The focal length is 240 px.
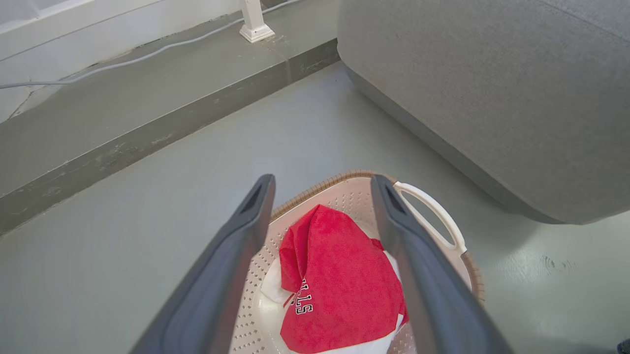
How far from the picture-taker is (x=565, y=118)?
249mm

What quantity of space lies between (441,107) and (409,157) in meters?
0.16

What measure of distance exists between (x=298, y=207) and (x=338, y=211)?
7.4cm

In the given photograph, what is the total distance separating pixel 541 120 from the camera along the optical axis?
0.27m

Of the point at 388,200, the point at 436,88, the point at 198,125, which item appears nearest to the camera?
the point at 388,200

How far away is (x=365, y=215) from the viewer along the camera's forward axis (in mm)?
402

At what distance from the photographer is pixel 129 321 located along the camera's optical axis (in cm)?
35.8

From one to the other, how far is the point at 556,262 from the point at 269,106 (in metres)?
0.65

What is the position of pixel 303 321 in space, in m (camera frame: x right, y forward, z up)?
(-0.012, 0.281, -0.180)

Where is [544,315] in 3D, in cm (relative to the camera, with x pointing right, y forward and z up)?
(36.1, 35.1, -22.8)

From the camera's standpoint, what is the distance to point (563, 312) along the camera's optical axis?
1.153ft

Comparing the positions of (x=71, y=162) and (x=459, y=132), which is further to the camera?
(x=71, y=162)

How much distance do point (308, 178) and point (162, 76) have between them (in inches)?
16.62

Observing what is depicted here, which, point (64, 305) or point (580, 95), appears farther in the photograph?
point (64, 305)

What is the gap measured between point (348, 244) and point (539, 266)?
35.3 centimetres

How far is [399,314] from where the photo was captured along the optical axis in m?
0.29

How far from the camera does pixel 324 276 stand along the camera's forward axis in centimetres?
28.7

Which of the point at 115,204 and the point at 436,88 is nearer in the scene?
the point at 436,88

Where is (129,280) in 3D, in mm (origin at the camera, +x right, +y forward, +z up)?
(-306, 388, -184)

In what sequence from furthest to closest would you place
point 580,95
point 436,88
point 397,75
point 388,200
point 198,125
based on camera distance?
1. point 198,125
2. point 397,75
3. point 436,88
4. point 580,95
5. point 388,200

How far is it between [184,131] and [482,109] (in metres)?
0.56

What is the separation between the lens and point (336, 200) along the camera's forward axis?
0.36 m

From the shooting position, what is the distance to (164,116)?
1.590 ft
